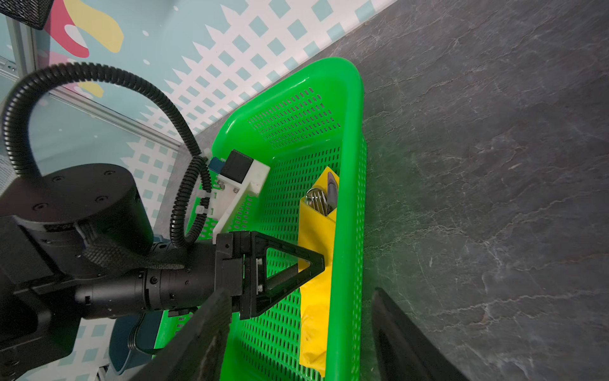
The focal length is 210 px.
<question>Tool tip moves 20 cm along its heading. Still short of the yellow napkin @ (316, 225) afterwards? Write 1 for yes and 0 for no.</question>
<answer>0</answer>
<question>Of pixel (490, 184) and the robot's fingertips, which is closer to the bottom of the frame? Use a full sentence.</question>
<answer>The robot's fingertips are closer to the bottom edge than pixel (490, 184).</answer>
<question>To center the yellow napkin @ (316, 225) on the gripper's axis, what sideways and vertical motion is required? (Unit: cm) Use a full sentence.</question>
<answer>To center the yellow napkin @ (316, 225) on the tool axis, the gripper moves 2.2 cm right and 6.4 cm down.</answer>
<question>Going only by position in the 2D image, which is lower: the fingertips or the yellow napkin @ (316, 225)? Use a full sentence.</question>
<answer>In the 2D image, the fingertips appear lower than the yellow napkin @ (316, 225).</answer>
